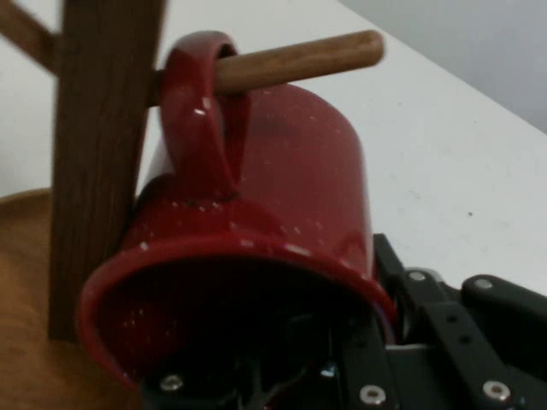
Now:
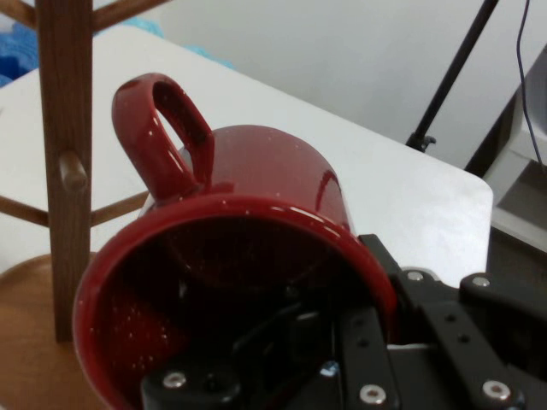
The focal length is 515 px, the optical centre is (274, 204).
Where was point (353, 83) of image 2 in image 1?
[517, 103]
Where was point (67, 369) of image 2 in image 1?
[50, 393]
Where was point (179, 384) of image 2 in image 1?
on the gripper
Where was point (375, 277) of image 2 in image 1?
moved
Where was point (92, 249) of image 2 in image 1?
hidden
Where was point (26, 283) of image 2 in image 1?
[36, 223]
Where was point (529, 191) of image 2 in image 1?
out of view
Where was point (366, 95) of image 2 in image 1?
[530, 121]
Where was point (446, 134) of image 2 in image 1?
out of view
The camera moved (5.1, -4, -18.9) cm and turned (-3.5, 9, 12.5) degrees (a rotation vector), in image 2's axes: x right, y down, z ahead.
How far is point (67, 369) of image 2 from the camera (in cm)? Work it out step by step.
Match in image 1: (50, 393)
Lens distortion: small
With the camera's turn undone = (50, 393) rotated by (3.5, -9, -12.5) degrees = (1, 426)
Disparity in x = 1 - 67 = -66 px
Pixels from centre = 1 - 274 = -273 px
Depth = (focal length · move right - pixels from centre · move ahead) / disparity = (515 · 5.1 - (-273) · (-18.9)) / (-66) = (2626.5 - 5159.7) / (-66) = -2533.2 / (-66) = 38.4 cm
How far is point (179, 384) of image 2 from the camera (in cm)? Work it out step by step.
Match in image 1: it moves with the camera, so can't triangulate
Depth by eye ≈ 10.8 cm
